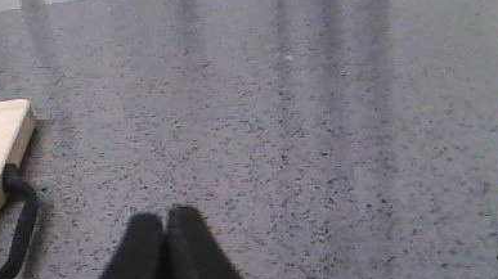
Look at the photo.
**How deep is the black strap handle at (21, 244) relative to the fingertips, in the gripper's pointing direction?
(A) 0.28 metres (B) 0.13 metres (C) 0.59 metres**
(B) 0.13 metres

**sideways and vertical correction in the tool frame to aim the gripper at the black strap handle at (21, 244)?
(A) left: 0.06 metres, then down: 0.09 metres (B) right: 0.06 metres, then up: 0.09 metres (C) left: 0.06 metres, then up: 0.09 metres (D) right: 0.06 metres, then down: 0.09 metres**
(A) left: 0.06 metres, then down: 0.09 metres

